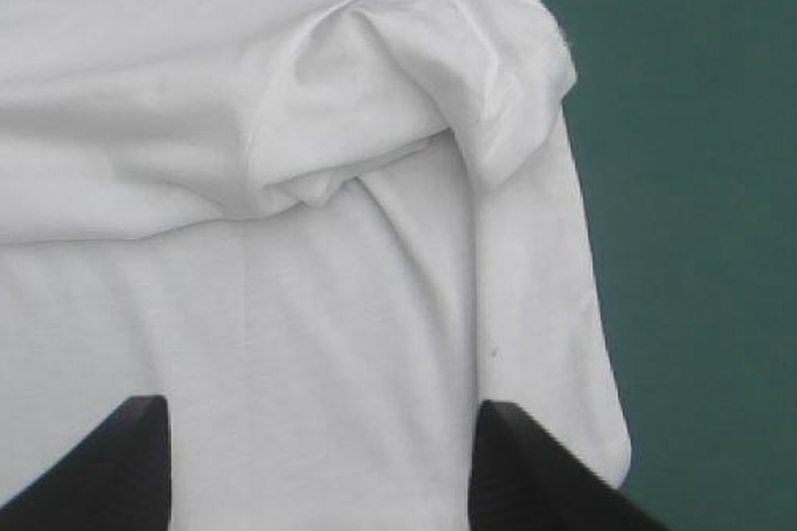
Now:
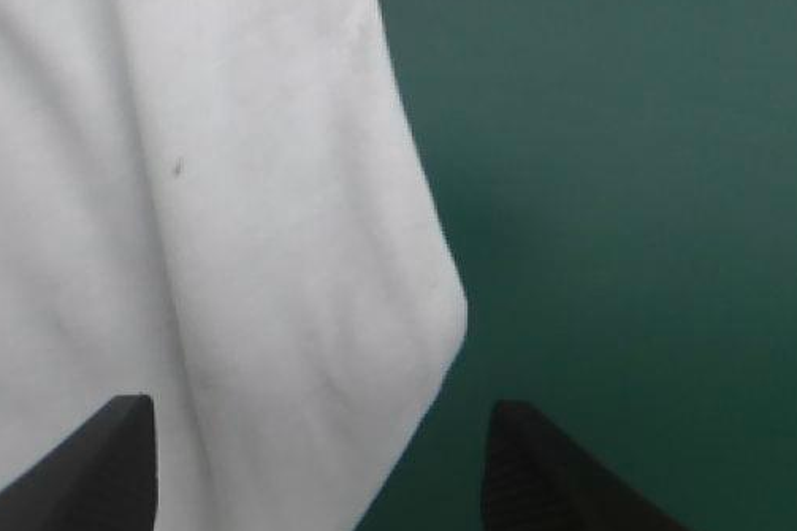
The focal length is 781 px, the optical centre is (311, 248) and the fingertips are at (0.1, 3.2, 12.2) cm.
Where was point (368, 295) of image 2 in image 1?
[580, 434]
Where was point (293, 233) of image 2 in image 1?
[544, 395]
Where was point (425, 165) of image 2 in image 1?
[614, 374]
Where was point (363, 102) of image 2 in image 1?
[586, 338]
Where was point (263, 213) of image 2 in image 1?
[531, 382]
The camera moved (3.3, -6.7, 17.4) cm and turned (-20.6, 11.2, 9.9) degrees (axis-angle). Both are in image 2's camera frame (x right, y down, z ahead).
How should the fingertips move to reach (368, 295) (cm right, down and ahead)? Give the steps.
In image 1: (580, 434)
Lens distortion: small
Without the rotation = (580, 434) rotated by (20.6, -11.2, -9.9) degrees = (418, 114)
Shift in y = 114 - 295 = -181 px
Pixels from centre = 114 - 248 = -134 px
Depth = (focal length * move down - pixels from centre * move ahead) / shift = (781 * (-6.7) - (-134) * 17.4) / (-181) = (-5232.7 - (-2331.6)) / (-181) = -2901.1 / (-181) = 16.0 cm
Right of the camera = (x - centre x) * depth / focal length = (368 - 311) * 16.0 / 781 = 1.2 cm
Down from the camera = (y - centre y) * depth / focal length = (295 - 248) * 16.0 / 781 = 1.0 cm
From the fingertips = (right, down, depth) - fingertips = (1.2, 1.0, 16.0) - (0.1, 3.2, 12.2) = (1.1, -2.2, 3.8) cm
Between the fingers? no
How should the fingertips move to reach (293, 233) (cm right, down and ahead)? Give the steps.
In image 1: (544, 395)
Lens distortion: small
Without the rotation = (544, 395) rotated by (20.6, -11.2, -9.9) degrees = (382, 83)
Shift in y = 83 - 233 = -150 px
Pixels from centre = 83 - 248 = -165 px
Depth = (focal length * move down - pixels from centre * move ahead) / shift = (781 * (-6.7) - (-165) * 17.4) / (-150) = (-5232.7 - (-2871)) / (-150) = -2361.7 / (-150) = 15.7 cm
Right of the camera = (x - centre x) * depth / focal length = (293 - 311) * 15.7 / 781 = -0.4 cm
Down from the camera = (y - centre y) * depth / focal length = (233 - 248) * 15.7 / 781 = -0.3 cm
From the fingertips = (right, down, depth) - fingertips = (-0.4, -0.3, 15.7) - (0.1, 3.2, 12.2) = (-0.5, -3.5, 3.5) cm
Between the fingers? no
